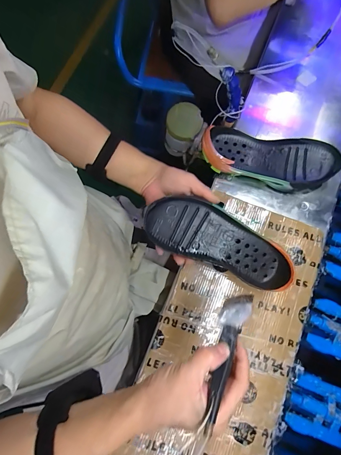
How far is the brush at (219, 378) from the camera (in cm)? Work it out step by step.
Opposite edges: (249, 294), (204, 434)
Physical size across the view ≈ 16.2 cm
Apparent size = √((249 - 204)² + (434 - 294)²) = 147 px
Focal length ≈ 280 px
Distance from the camera = focal length · physical size / apparent size = 280 · 16.2 / 147 = 30.9 cm
